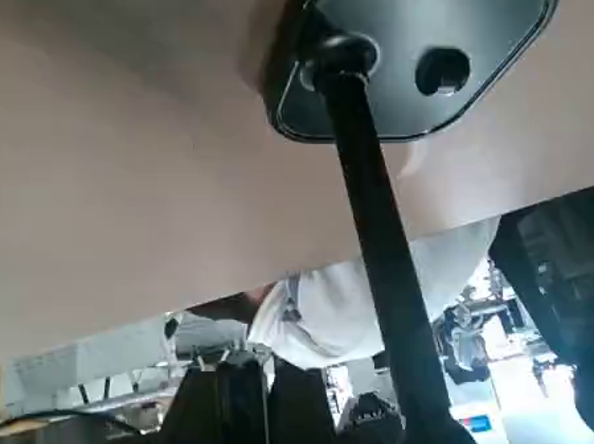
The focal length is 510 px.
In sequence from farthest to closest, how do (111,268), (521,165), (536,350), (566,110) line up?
(536,350)
(111,268)
(521,165)
(566,110)

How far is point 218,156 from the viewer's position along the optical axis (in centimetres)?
33.5

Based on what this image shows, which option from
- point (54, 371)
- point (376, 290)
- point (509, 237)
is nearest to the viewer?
point (376, 290)

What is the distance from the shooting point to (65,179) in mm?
319

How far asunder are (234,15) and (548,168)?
0.380 m

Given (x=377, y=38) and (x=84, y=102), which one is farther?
(x=84, y=102)

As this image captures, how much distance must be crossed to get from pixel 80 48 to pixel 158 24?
0.036 meters

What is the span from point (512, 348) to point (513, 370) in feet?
0.819

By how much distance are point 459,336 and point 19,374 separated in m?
3.874

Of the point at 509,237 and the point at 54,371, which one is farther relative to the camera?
the point at 54,371

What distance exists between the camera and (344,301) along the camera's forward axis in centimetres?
69.7

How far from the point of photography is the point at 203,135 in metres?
0.306

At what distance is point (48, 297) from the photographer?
545 mm

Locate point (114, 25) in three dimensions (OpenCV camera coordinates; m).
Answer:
(-0.076, -0.082, 0.212)

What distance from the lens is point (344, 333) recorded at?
708mm

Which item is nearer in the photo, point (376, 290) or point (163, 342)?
point (376, 290)

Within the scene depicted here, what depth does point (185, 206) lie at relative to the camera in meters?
0.399

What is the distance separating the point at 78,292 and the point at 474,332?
16.835ft

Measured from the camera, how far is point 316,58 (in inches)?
9.10

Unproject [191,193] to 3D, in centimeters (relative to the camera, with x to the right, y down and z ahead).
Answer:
(-7.8, -2.1, 37.8)

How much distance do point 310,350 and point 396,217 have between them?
0.561 m

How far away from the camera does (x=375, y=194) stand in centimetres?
21.2

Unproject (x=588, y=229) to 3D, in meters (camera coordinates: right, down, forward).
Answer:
(0.565, 0.015, 0.998)
